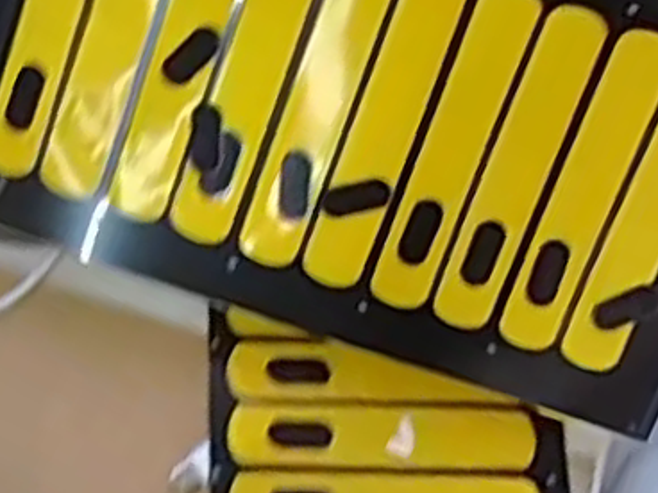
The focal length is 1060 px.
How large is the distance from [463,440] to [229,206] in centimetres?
10.1

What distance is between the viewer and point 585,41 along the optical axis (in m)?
0.30

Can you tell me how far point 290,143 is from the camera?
297mm

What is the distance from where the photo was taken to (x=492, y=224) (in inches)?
12.15

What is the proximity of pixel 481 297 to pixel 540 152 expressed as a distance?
4.4 cm

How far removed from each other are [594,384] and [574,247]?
41 mm

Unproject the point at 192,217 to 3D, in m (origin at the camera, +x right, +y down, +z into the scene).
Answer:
(-0.039, -0.008, 0.298)

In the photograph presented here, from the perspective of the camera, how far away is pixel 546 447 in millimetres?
331

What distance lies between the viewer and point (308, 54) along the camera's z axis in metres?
0.29

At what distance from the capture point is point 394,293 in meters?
0.31

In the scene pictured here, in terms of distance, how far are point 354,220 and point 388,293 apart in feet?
0.08

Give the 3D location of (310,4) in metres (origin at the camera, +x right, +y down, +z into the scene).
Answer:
(-0.005, -0.066, 0.291)

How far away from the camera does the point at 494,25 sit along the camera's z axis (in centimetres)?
29.4

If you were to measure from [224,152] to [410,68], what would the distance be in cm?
5.5

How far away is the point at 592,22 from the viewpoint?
296 mm

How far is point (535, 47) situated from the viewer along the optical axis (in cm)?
29.7

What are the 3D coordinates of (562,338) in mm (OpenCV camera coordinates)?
(66, 26, 317)

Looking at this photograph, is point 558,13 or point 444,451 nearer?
point 558,13

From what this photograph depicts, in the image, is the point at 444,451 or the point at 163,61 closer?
the point at 163,61

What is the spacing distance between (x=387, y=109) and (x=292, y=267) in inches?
2.00
